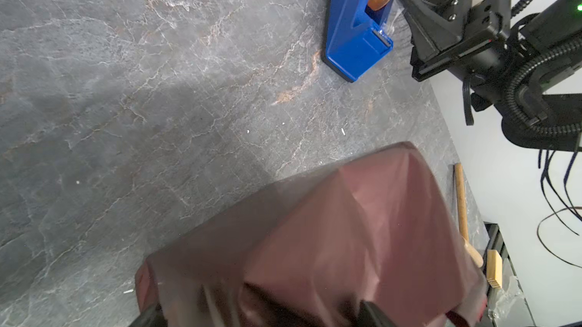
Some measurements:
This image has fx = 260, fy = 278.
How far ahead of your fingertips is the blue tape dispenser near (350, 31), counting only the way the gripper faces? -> About 27.8 cm
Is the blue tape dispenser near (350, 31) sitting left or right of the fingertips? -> Right
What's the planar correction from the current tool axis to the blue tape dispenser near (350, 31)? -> Right by 10.5 cm / up by 8.3 cm
